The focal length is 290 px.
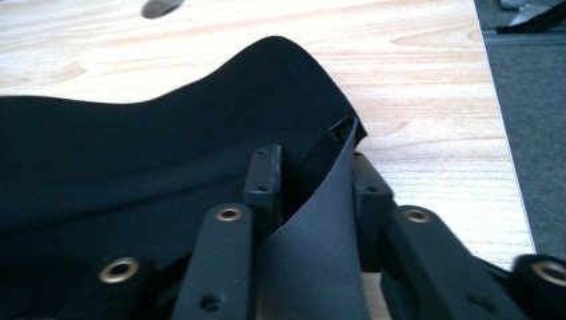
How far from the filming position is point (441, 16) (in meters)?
0.17

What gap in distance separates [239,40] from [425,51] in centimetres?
12.5

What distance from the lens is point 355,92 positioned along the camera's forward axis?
0.522 feet

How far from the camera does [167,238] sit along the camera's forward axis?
12.8 centimetres

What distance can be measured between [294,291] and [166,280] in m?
0.03

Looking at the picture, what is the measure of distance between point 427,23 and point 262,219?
0.545 feet

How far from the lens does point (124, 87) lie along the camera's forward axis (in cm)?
22.0

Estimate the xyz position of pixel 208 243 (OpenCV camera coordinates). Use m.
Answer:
(-0.015, 0.018, 0.062)

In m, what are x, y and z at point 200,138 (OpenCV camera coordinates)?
(-0.046, -0.013, 0.167)

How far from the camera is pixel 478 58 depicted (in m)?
0.15

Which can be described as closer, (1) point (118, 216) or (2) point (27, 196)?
(1) point (118, 216)

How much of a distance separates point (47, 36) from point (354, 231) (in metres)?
0.38

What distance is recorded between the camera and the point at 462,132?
5.18 inches

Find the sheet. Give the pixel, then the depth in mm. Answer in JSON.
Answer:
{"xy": [314, 220], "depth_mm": 73}

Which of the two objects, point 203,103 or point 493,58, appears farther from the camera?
point 493,58

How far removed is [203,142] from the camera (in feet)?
0.54

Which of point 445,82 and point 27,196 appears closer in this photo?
point 445,82

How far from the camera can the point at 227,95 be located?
0.568 ft
